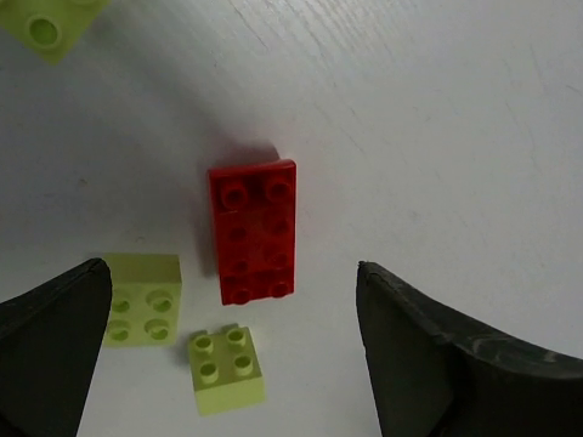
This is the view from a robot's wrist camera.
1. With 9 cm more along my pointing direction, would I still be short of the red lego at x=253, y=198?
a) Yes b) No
b
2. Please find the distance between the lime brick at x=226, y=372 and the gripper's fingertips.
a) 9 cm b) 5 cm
a
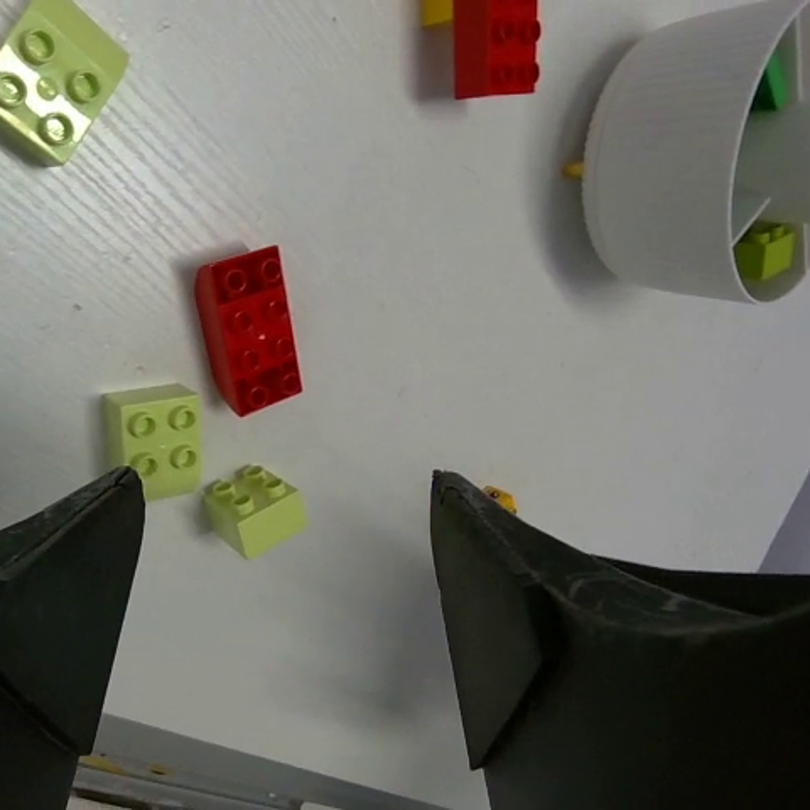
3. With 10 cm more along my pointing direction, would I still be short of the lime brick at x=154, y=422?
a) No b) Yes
a
